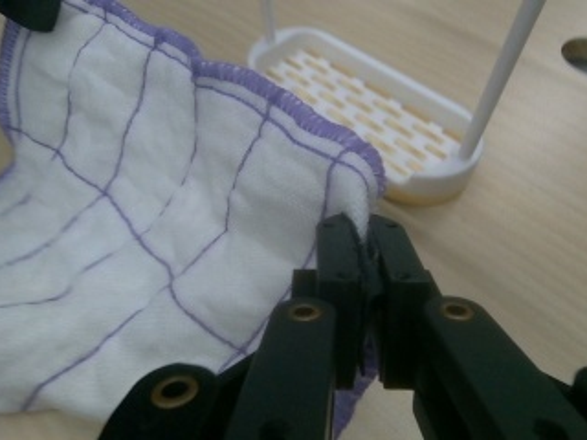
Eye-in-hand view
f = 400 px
Distance to the spot at pixel (13,129) exceeds distance to the spot at pixel (283,158) by how much, in cm?
Around 8.6 cm

How far off is the spot at pixel (470,54) from whoever took this picture, in cm?
Around 29.6 cm

What distance is the spot at pixel (55,290) from the camera at, in cm?
Around 20.3 cm

distance from camera to the spot at pixel (79,32), in cm?
Around 20.3 cm

